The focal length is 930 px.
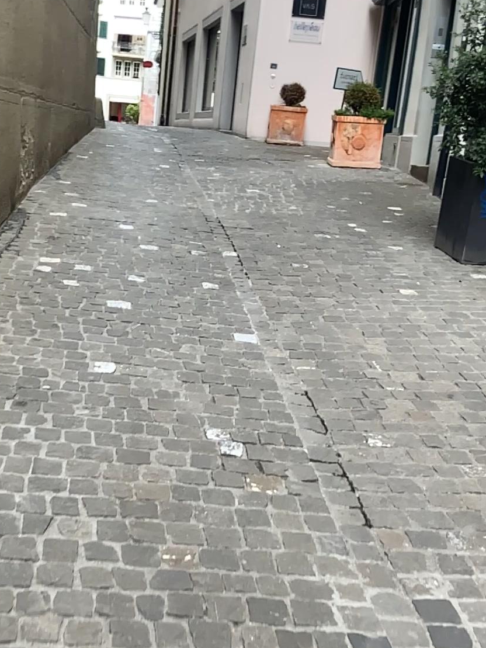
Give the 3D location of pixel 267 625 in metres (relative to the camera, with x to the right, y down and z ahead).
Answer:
(0.06, 0.71, 2.16)

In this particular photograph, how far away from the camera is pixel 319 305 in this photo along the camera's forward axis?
479 cm

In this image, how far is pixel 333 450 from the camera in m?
3.16

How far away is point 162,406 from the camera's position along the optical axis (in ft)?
10.8

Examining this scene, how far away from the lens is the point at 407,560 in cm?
254

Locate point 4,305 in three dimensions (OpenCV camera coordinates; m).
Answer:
(-1.09, -0.08, 4.20)

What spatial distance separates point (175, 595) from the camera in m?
2.22

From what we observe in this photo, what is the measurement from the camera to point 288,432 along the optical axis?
3256 millimetres

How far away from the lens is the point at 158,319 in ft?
14.0

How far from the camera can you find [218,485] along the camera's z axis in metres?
2.80

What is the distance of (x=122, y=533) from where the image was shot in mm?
2449

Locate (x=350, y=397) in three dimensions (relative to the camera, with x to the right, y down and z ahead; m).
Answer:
(0.42, 0.29, 3.63)
